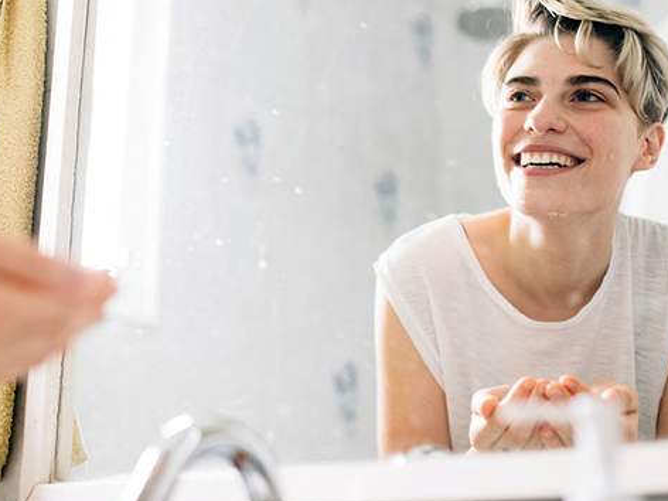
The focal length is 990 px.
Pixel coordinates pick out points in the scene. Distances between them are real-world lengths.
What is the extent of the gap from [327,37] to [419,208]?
24 centimetres

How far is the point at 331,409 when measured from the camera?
84 cm

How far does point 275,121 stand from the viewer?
1011mm

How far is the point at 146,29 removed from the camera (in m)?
1.11

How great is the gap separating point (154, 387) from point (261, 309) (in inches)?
5.4

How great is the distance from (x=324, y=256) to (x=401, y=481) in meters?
0.27

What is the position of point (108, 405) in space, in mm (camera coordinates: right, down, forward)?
(-231, 158, 1005)

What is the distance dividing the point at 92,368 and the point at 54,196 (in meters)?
0.20

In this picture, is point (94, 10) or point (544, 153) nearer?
point (544, 153)

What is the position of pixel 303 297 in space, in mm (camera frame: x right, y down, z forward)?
(-29, 44, 925)

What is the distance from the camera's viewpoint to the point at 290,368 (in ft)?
2.96

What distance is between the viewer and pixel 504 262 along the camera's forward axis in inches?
31.9

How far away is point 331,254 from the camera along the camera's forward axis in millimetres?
912

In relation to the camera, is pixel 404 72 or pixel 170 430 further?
pixel 404 72

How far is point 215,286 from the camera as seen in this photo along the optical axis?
0.98 meters

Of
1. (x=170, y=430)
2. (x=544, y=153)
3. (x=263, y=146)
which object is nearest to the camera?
(x=170, y=430)

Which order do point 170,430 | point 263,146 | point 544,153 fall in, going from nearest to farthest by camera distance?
point 170,430 → point 544,153 → point 263,146

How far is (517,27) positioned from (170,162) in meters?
0.40

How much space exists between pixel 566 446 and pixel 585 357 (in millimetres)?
87

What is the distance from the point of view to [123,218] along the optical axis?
3.47ft

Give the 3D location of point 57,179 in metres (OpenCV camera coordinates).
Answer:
(-0.31, -0.08, 1.08)

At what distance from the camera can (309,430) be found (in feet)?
2.75

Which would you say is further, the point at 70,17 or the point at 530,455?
the point at 70,17
